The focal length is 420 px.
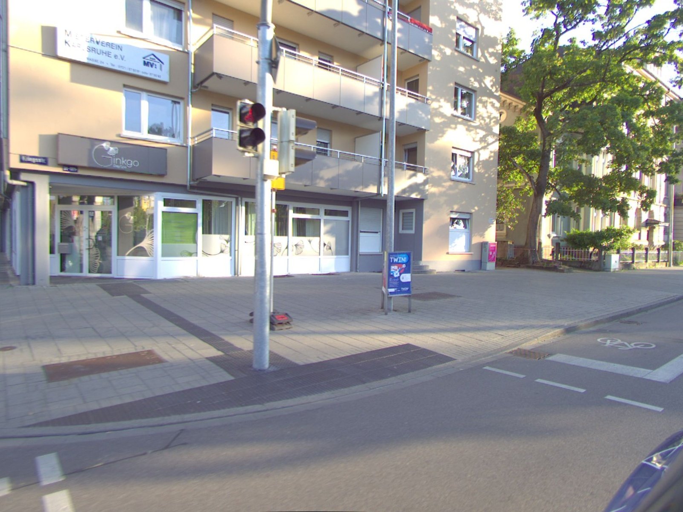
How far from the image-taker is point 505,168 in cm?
2547

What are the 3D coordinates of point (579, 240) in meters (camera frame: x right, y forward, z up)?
(14.05, 26.06, 0.89)

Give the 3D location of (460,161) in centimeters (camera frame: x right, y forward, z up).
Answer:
(539, 1967, 414)

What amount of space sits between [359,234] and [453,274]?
13.1ft

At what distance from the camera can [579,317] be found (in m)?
9.00

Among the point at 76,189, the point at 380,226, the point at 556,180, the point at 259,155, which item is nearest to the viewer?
the point at 259,155

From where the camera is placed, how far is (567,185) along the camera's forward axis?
2547 cm

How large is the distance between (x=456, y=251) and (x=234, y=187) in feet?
34.6

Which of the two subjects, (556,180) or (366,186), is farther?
(556,180)

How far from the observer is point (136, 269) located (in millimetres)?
12560

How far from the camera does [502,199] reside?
85.0ft

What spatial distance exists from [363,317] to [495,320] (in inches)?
99.3

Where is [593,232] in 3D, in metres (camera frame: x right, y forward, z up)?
(14.69, 25.72, 1.32)

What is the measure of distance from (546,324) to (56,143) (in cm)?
1206

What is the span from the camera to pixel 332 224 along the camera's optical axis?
55.0 feet

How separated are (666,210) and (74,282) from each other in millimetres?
51144

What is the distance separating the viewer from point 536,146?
21942 mm

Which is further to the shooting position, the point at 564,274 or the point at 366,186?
the point at 564,274

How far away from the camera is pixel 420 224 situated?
18056mm

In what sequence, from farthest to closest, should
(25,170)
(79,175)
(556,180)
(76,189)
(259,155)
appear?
1. (556,180)
2. (76,189)
3. (79,175)
4. (25,170)
5. (259,155)

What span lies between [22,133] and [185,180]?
4.16 m

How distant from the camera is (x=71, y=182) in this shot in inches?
430
